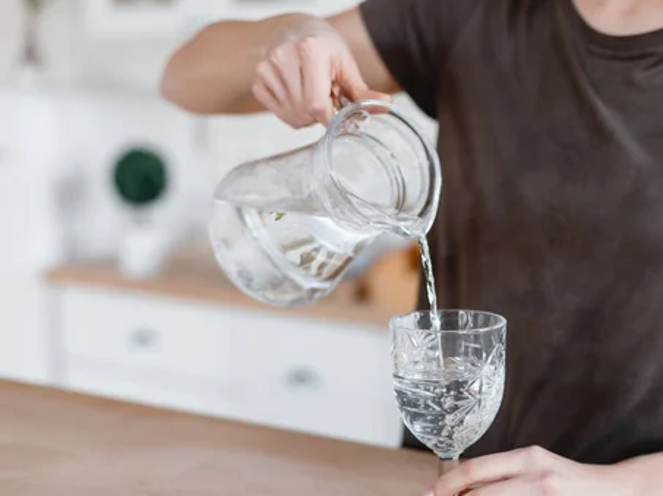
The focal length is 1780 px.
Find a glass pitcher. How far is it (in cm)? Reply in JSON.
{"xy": [324, 204], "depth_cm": 135.4}
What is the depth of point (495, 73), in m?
1.593
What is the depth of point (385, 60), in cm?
165.3
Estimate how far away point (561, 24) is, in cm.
155.5
